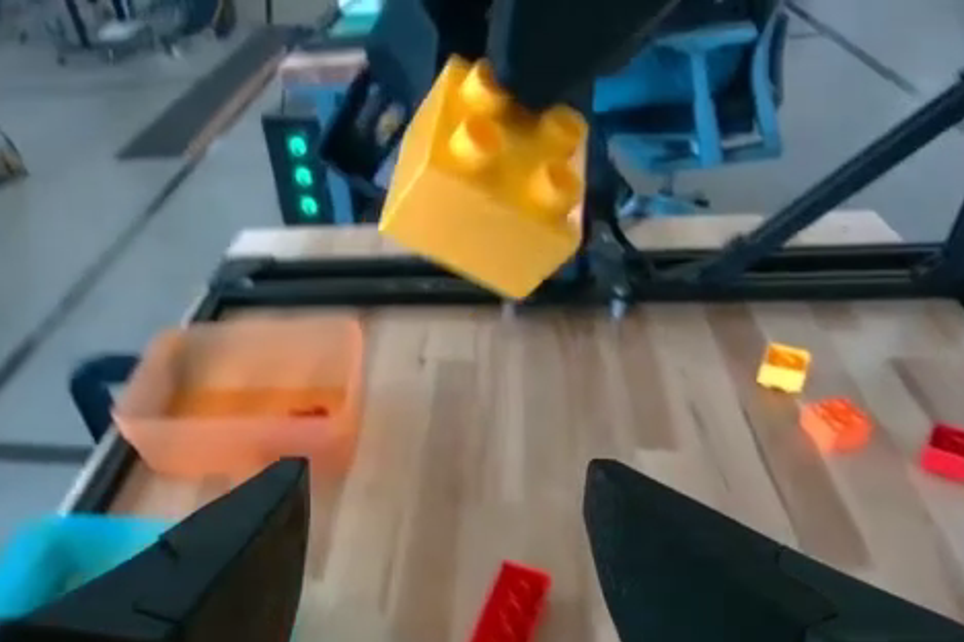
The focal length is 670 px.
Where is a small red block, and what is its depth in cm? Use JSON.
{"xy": [514, 603], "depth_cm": 40.5}
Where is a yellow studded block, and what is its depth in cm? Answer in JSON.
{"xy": [484, 202], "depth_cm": 11.5}
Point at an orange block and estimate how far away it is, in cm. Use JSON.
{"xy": [835, 422], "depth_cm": 49.3}
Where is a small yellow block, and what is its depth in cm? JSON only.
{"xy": [786, 363], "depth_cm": 54.9}
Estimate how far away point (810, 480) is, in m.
0.479
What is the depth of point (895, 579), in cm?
41.2
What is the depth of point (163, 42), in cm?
560.5
